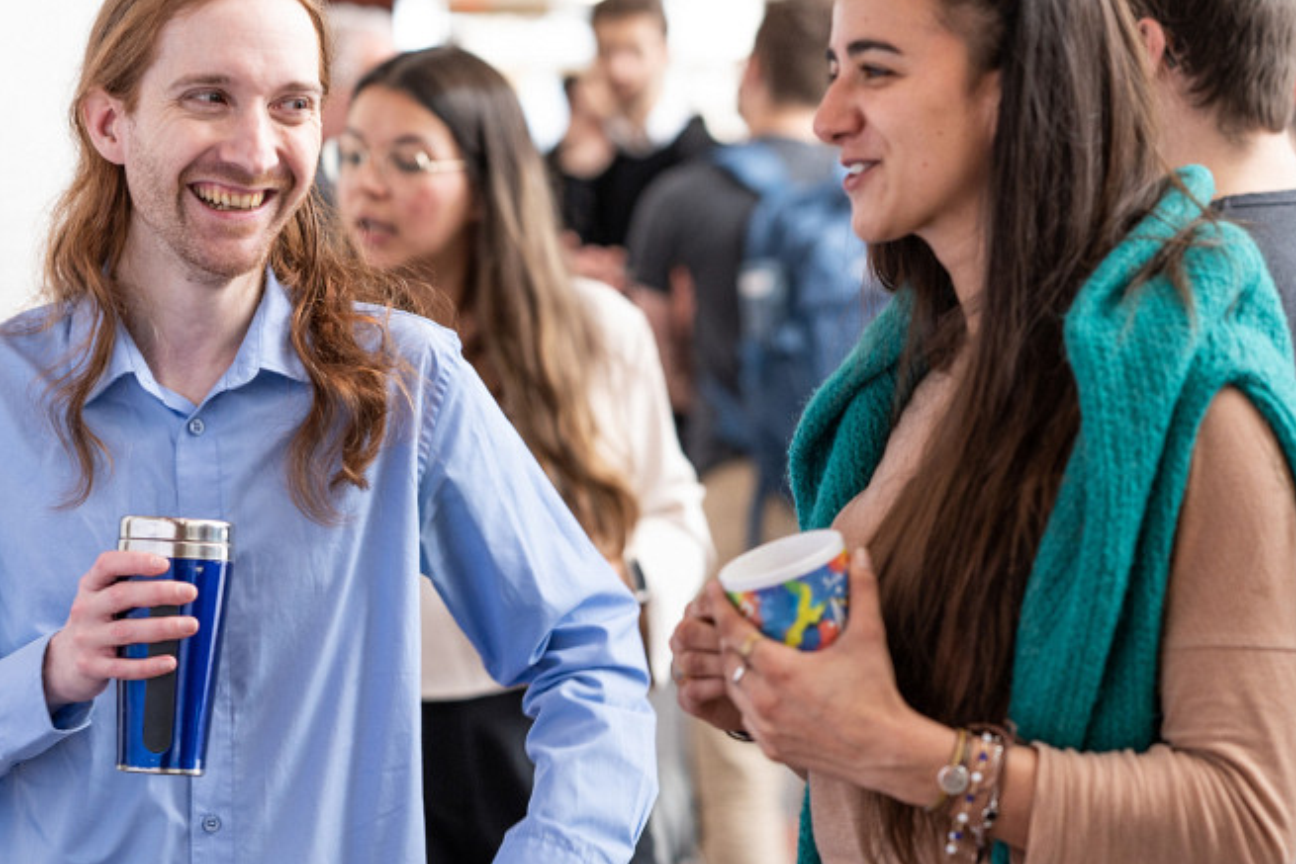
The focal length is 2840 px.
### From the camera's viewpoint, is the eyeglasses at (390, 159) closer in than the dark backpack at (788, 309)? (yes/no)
Yes

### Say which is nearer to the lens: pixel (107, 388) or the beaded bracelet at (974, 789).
The beaded bracelet at (974, 789)

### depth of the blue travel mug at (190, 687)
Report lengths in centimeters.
170 centimeters

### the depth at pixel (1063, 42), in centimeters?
168 centimeters

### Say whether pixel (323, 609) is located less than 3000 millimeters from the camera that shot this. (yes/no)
Yes

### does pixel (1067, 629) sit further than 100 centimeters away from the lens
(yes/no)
Yes

